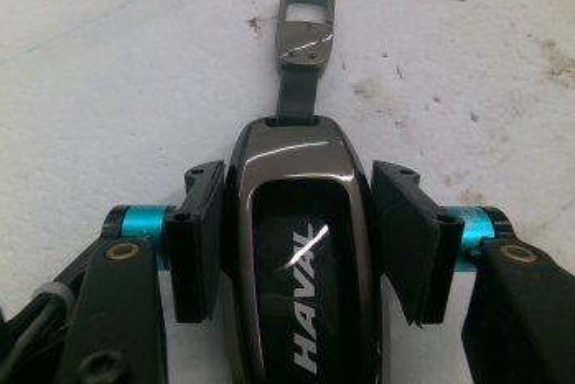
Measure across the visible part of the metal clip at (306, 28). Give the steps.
Real span ~ 1.9 cm
Opposite edges: (278, 26), (332, 30)
Span in pixels = sqrt((332 - 278)**2 + (30 - 26)**2) = 54 px
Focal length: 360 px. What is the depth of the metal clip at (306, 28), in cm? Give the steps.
Depth = focal length * real span / span in pixels = 360 * 1.9 / 54 = 12.7 cm
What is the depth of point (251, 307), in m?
0.08
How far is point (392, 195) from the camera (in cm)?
8.6
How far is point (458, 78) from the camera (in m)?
0.13
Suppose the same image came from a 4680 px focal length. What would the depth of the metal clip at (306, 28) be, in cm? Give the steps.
Depth = focal length * real span / span in pixels = 4680 * 1.9 / 54 = 164.7 cm
